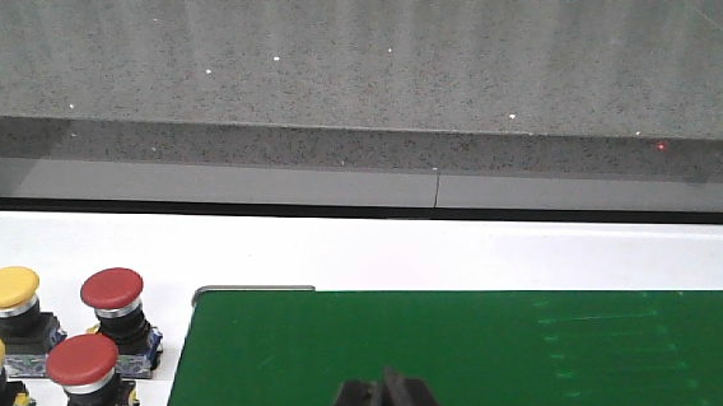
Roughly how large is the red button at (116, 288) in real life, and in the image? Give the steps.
True size: about 3.7 cm
Edge pixels: (82, 288), (141, 288)
Apparent size = 141 - 82 = 59 px
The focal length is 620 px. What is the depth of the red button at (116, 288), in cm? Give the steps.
Depth = focal length * true size / apparent size = 620 * 3.7 / 59 = 38.9 cm
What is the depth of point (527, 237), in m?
0.588
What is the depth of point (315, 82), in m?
0.612
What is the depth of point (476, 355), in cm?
37.6
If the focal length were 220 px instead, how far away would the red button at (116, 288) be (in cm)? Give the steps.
Depth = focal length * true size / apparent size = 220 * 3.7 / 59 = 13.8 cm
